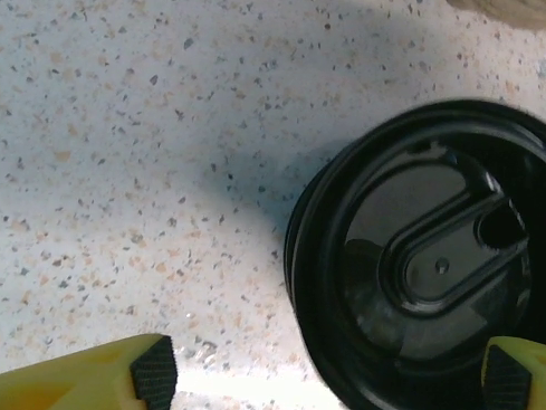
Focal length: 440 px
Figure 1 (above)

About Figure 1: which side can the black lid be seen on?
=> right
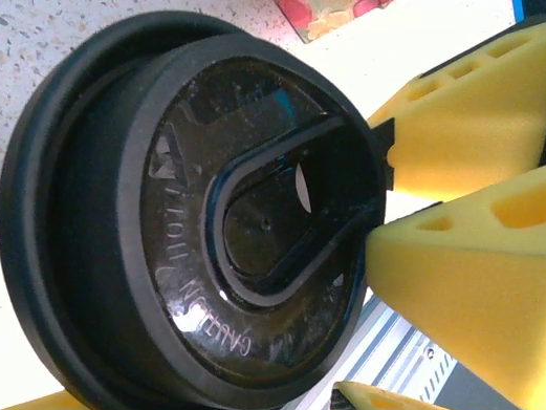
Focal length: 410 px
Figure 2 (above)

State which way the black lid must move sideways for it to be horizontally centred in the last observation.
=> right
